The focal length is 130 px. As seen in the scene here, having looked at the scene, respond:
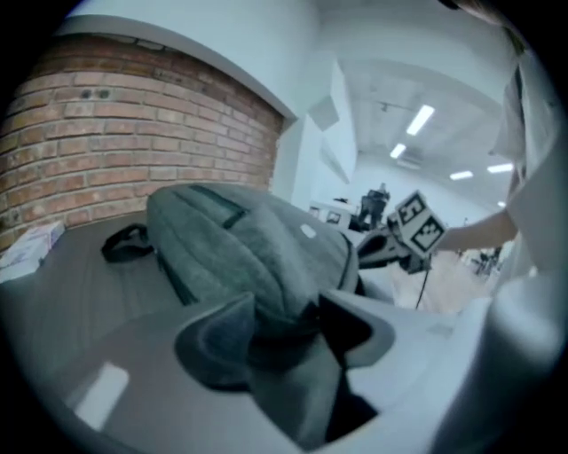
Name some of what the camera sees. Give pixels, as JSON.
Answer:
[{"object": "backpack", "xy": [248, 248]}]

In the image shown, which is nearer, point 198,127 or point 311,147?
point 198,127

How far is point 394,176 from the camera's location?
149.56 inches

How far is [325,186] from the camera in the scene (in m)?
2.366

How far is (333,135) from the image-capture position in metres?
1.522

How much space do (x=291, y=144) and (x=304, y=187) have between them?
1.253ft

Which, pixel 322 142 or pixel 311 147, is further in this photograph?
pixel 322 142

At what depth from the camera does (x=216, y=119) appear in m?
0.501

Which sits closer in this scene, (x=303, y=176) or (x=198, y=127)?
(x=198, y=127)

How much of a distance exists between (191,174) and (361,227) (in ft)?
9.685

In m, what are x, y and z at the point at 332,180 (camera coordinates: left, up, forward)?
(-1.023, 1.015, 2.678)

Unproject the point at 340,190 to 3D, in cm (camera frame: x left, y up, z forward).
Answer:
(-167.8, 113.2, 376.3)

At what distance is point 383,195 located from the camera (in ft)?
6.991

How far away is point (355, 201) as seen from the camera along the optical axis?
460.9 cm

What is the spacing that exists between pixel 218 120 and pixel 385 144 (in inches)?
203.94

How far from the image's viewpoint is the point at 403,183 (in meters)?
3.671

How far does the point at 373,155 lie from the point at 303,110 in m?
4.863

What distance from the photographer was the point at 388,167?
3855 millimetres
